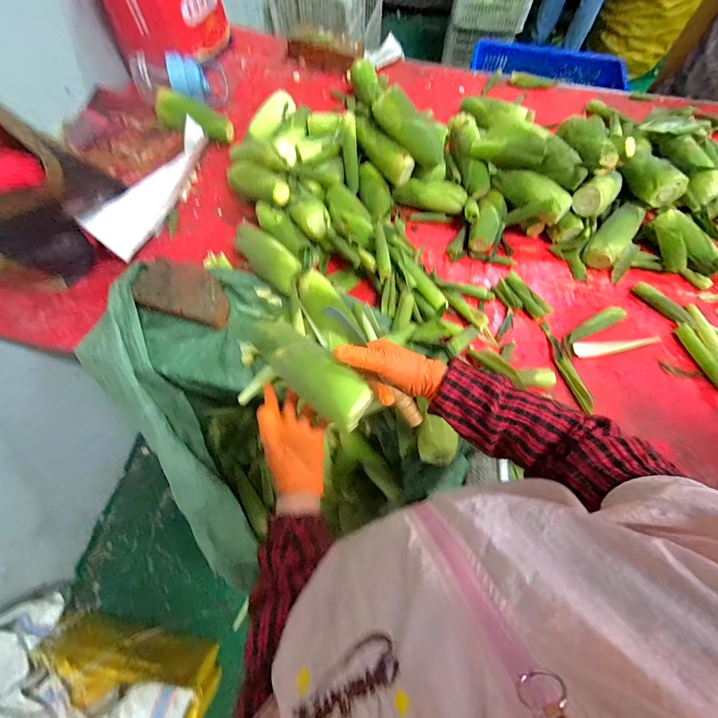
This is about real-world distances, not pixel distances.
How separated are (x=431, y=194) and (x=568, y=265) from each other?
36.5 cm

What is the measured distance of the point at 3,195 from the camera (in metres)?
0.440

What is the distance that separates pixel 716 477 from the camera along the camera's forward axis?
1.779 feet

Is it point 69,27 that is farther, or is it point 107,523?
point 107,523

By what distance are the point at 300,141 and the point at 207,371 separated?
2.003ft

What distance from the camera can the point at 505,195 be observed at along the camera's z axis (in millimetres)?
736

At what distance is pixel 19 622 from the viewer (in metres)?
0.831

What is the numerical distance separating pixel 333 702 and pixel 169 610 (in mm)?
1371

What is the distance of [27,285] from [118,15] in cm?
69.7

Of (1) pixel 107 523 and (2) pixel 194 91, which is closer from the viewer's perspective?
(2) pixel 194 91

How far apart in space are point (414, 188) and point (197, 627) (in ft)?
5.346

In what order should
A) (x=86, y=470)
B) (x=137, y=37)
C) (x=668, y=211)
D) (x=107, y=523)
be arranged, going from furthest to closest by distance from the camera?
1. (x=107, y=523)
2. (x=86, y=470)
3. (x=137, y=37)
4. (x=668, y=211)

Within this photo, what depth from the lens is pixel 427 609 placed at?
0.710ft

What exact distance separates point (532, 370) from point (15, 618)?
142.6 cm

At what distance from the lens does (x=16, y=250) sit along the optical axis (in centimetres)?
55.6

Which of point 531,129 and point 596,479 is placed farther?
point 531,129

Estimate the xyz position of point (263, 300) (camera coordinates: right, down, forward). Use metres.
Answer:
(-0.207, -0.128, 0.681)

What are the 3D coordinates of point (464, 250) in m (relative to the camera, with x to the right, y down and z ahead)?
(0.250, -0.259, 0.744)

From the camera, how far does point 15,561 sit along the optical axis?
2.985 feet

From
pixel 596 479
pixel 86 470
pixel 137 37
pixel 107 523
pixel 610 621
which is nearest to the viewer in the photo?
pixel 610 621

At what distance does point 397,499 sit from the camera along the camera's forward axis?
0.662 m

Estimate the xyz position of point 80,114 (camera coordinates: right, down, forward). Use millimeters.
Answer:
(-731, -643, 820)

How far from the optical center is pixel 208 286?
62.7 centimetres
